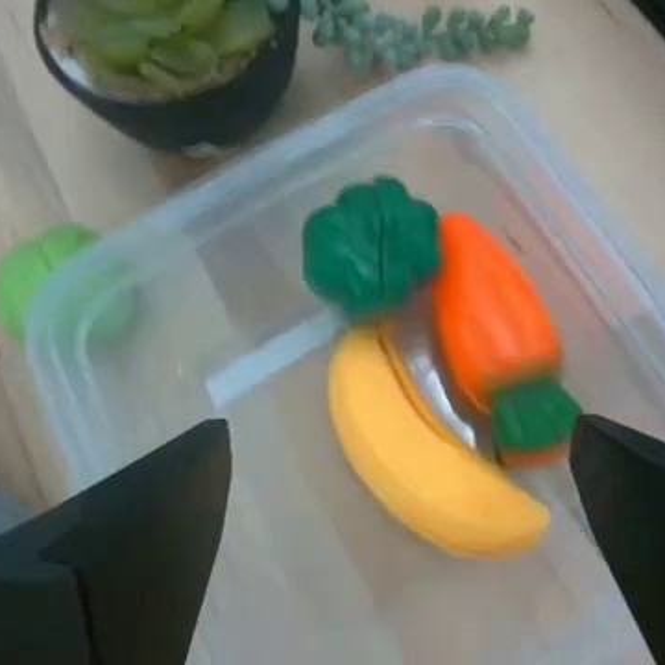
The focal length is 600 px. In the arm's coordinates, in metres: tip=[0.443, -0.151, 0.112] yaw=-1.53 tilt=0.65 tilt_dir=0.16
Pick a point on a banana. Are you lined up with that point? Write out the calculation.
Banana: pixel (422, 464)
Going straight down, the gripper lands at: (404, 470)
Offset right in the picture ≈ 0.006 m
Offset up in the picture ≈ 0.002 m
Picture right, in the arm's axes = (cos(yaw), sin(yaw)) = (cos(-1.53), sin(-1.53)) = (0.041, -0.999)
Picture up, in the arm's axes = (-sin(yaw), cos(yaw)) = (0.999, 0.041)
Move = offset right × picture right + offset up × picture up = 0.006 × (0.041, -0.999) + 0.002 × (0.999, 0.041) = (0.002, -0.006) m
Target = tip + move = (0.443, -0.151) + (0.002, -0.006) = (0.445, -0.157) m
Distance to move = √(0.002² + (-0.006)²) = 0.006 m
Lined up (within 0.02 m)? 0.006 < 0.02, so yes
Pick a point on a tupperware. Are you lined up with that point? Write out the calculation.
Tupperware: pixel (640, 396)
Going straight down, the gripper lands at: (404, 470)
Offset right in the picture ≈ 0.089 m
Offset up in the picture ≈ 0.028 m
Picture right, in the arm's axes = (cos(yaw), sin(yaw)) = (cos(-1.53), sin(-1.53)) = (0.041, -0.999)
Picture up, in the arm's axes = (-sin(yaw), cos(yaw)) = (0.999, 0.041)
Move = offset right × picture right + offset up × picture up = 0.089 × (0.041, -0.999) + 0.028 × (0.999, 0.041) = (0.032, -0.088) m
Target = tip + move = (0.443, -0.151) + (0.032, -0.088) = (0.475, -0.239) m
Distance to move = √(0.032² + (-0.088)²) = 0.094 m
Lined up (within 0.02 m)? 0.094 ≥ 0.02, so no
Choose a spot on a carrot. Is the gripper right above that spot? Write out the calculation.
Carrot: pixel (492, 322)
Going straight down, the gripper lands at: (404, 470)
Offset right in the picture ≈ 0.030 m
Offset up in the picture ≈ 0.048 m
Picture right, in the arm's axes = (cos(yaw), sin(yaw)) = (cos(-1.53), sin(-1.53)) = (0.041, -0.999)
Picture up, in the arm's axes = (-sin(yaw), cos(yaw)) = (0.999, 0.041)
Move = offset right × picture right + offset up × picture up = 0.030 × (0.041, -0.999) + 0.048 × (0.999, 0.041) = (0.049, -0.028) m
Target = tip + move = (0.443, -0.151) + (0.049, -0.028) = (0.492, -0.179) m
Distance to move = √(0.049² + (-0.028)²) = 0.056 m
Lined up (within 0.02 m)? 0.056 ≥ 0.02, so no
